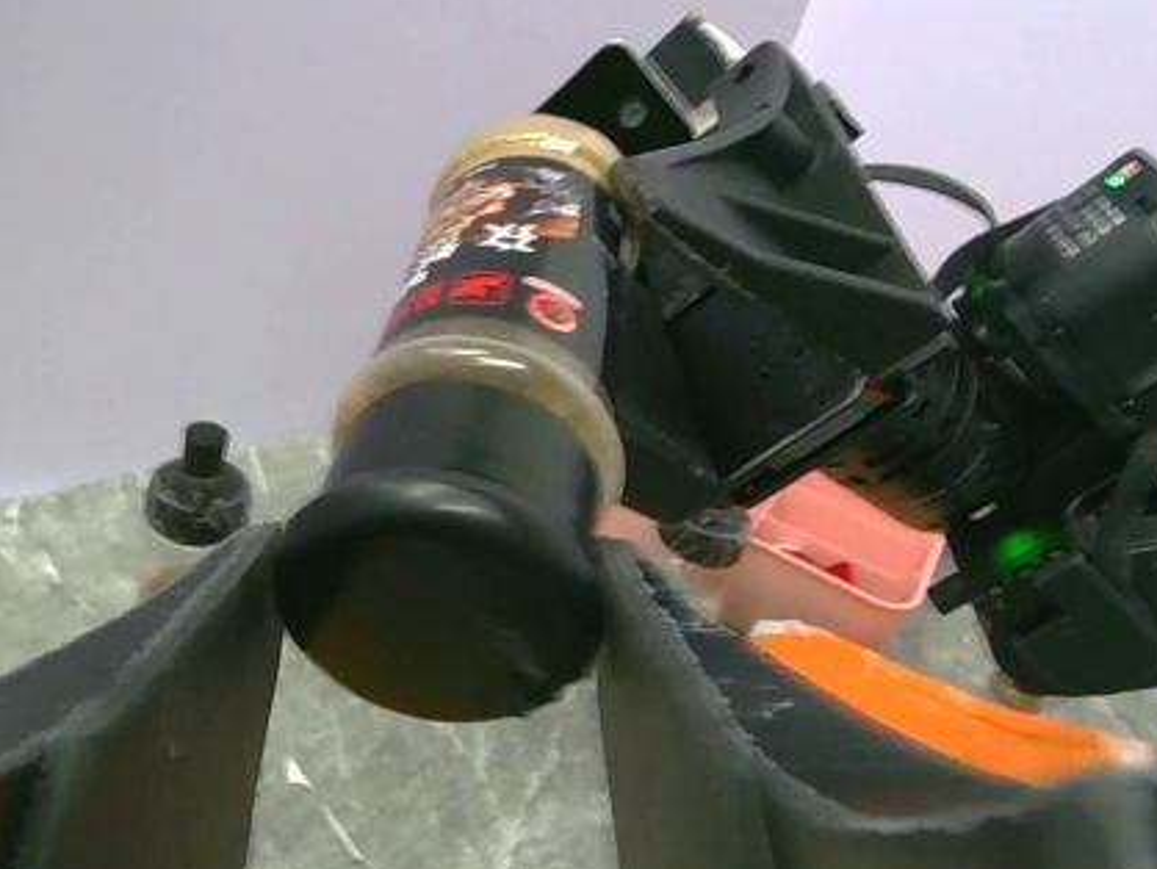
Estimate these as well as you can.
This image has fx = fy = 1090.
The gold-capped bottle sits 12.9 cm from the camera.
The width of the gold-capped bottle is 3.9 cm.
